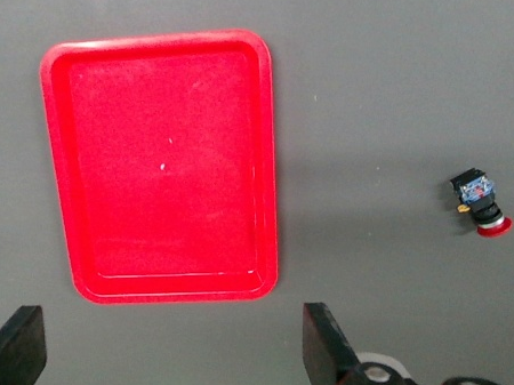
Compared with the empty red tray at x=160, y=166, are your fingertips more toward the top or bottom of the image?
bottom
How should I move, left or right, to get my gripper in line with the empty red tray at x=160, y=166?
left
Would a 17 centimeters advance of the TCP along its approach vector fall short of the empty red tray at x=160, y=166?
yes
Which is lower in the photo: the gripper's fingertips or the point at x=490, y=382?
the point at x=490, y=382
